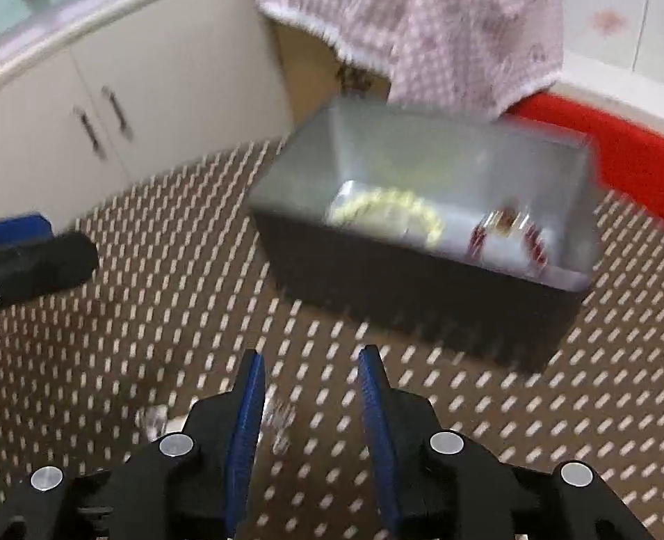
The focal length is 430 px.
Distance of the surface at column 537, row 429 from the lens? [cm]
16.3 centimeters

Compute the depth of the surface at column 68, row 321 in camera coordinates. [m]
0.234 meters

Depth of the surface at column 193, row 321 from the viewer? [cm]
22.3 centimeters

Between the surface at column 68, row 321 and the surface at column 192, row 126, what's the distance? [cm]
77.3 centimeters

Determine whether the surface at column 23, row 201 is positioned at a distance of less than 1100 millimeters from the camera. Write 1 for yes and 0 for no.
1

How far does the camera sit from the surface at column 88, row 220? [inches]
11.6 inches

